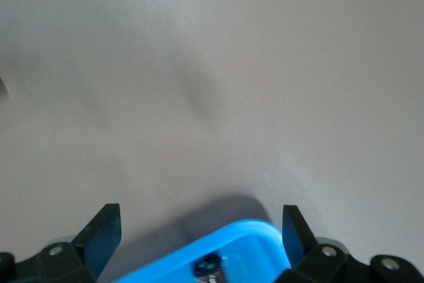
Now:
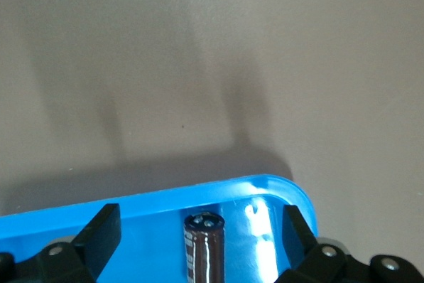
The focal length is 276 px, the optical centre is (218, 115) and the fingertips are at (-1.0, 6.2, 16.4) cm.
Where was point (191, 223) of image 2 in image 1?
[197, 270]
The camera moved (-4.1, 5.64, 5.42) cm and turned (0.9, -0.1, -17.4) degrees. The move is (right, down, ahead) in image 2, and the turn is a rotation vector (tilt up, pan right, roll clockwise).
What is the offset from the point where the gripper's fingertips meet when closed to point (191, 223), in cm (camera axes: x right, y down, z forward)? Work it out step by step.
Match in image 1: (197, 270)
Lens distortion: small
Corrected for the turn = (197, 270) rotated by (-0.9, 0.1, 17.4) degrees = (151, 262)
Parallax in x = 151 - 191 = -40 px
Pixels from centre = 151 - 218 = -67 px
Depth = (focal length · move right - pixels from centre · move ahead) / parallax = (276 · (-4.1) - (-67) · 5.42) / (-40) = (-1131.6 - (-363.14)) / (-40) = -768.46 / (-40) = 19.2 cm
Right of the camera = (x - centre x) · depth / focal length = (191 - 218) · 19.2 / 276 = -1.9 cm
Down from the camera = (y - centre y) · depth / focal length = (223 - 115) · 19.2 / 276 = 7.5 cm
Offset = (right, down, depth) - fingertips = (-1.9, 7.5, 19.2) - (-1.0, 6.2, 16.4) = (-0.9, 1.3, 2.8) cm
Is that point where the fingertips would close? no
